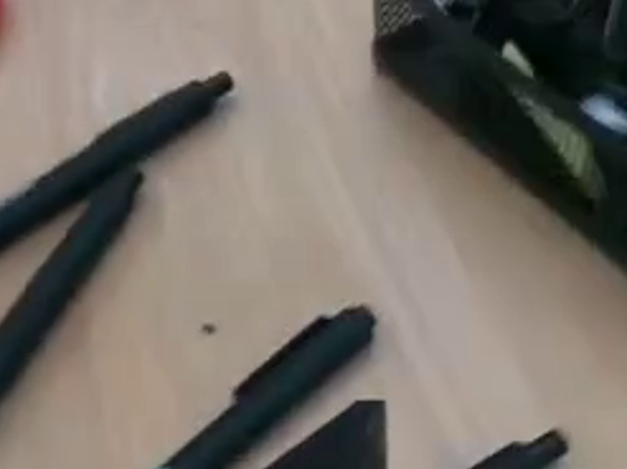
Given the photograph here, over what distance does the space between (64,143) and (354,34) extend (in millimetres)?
94

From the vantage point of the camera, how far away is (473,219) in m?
0.217

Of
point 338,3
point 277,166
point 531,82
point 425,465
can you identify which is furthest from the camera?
point 338,3

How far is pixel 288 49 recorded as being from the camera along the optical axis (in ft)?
0.872

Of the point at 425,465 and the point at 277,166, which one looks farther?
the point at 277,166

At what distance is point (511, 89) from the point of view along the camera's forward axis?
21.5 centimetres

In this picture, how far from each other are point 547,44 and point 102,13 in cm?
14.4

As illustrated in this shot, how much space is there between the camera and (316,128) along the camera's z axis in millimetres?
243

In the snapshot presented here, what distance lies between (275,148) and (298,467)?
16.4 cm

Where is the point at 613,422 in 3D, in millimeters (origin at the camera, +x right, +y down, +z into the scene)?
(68, 43, 177)

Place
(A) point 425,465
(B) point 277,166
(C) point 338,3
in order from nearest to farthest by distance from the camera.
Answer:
(A) point 425,465, (B) point 277,166, (C) point 338,3

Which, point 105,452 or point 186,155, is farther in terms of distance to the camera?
point 186,155

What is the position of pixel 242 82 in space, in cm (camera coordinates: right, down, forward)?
(-2.0, -4.6, 25.8)

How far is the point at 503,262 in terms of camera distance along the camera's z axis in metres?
0.207

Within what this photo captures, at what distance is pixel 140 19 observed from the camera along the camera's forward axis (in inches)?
11.02

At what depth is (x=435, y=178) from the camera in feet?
0.746

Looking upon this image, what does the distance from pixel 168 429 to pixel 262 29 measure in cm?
14.1

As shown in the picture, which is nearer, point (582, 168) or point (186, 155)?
point (582, 168)

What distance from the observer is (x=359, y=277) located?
20.8 cm

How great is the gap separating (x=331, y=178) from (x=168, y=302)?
0.056 metres

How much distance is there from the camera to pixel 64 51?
0.272m

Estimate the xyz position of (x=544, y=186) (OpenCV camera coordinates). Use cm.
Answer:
(6.2, -1.3, 21.5)

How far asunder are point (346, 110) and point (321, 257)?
0.055m
